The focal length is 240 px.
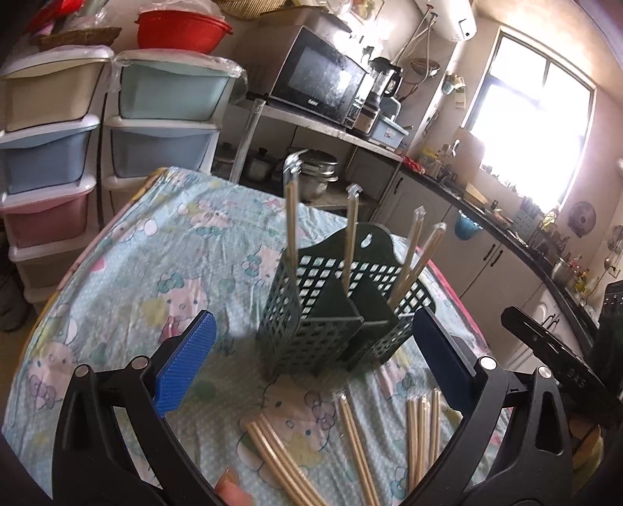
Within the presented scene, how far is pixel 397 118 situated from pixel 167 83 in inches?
67.45

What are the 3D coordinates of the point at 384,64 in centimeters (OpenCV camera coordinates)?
(34.8, -86.6, 85.0)

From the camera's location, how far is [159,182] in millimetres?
428

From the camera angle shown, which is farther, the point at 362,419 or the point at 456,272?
the point at 456,272

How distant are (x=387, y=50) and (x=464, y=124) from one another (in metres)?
0.942

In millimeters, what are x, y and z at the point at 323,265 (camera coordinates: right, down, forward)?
(13, 17, 247)

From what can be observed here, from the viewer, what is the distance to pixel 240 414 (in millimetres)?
180

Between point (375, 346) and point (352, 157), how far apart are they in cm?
163.2

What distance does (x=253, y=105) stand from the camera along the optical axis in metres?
0.559

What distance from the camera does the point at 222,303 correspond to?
11.16 inches

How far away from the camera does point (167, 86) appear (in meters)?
0.390

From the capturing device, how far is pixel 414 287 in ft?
0.967

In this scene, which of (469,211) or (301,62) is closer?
(301,62)

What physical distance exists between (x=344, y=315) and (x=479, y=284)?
1479mm

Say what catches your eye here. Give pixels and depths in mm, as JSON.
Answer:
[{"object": "cartoon-print tablecloth", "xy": [148, 273], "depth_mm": 265}, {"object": "dark green utensil caddy", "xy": [331, 311], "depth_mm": 242}]

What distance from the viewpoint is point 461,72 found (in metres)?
1.350

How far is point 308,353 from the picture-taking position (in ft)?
0.715

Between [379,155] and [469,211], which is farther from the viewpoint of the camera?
[379,155]
